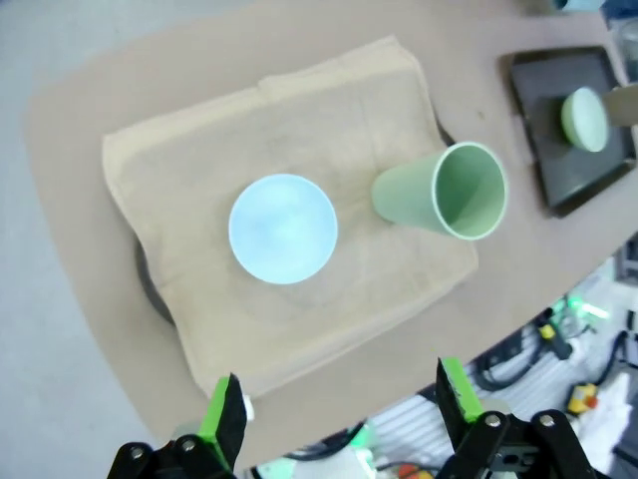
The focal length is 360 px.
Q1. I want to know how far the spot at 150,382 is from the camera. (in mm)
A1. 398 mm.

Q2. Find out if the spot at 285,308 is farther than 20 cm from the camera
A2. Yes.

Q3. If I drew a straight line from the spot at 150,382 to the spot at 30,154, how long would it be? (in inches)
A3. 12.3 in.

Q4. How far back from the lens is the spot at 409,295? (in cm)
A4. 45.0 cm.

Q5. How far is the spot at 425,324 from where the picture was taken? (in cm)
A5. 48.1 cm.

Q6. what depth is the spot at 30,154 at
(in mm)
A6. 319 mm.

